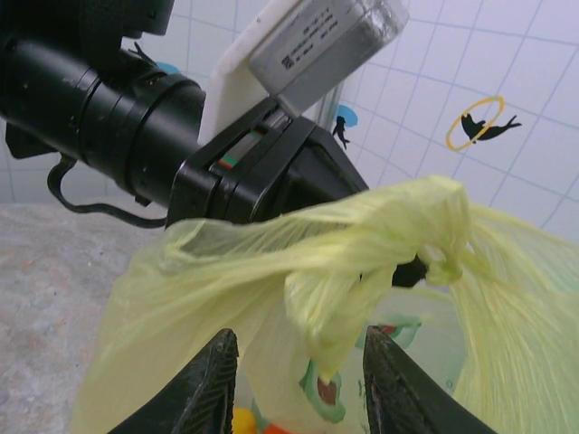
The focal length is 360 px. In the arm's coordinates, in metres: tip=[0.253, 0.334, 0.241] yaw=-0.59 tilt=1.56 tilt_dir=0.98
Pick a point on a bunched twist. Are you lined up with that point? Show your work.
Bunched twist: at (444, 264)
Going straight down, the gripper lands at: (300, 346)
Offset right in the image: about 0.060 m
Offset up in the image: about 0.052 m
Image right, in the arm's axes = (cos(yaw), sin(yaw)) = (cos(-0.59), sin(-0.59)) = (0.831, -0.556)
Image up, in the arm's axes = (-sin(yaw), cos(yaw)) = (0.556, 0.831)
Move = offset right * image right + offset up * image up = 0.060 * (0.831, -0.556) + 0.052 * (0.556, 0.831) = (0.079, 0.010) m
Goal = tip + move = (0.253, 0.334) + (0.079, 0.010) = (0.332, 0.344) m
Distance to move = sqrt(0.079^2 + 0.010^2) = 0.080 m
Lined up (within 0.02 m)? 0.080 >= 0.02, so no
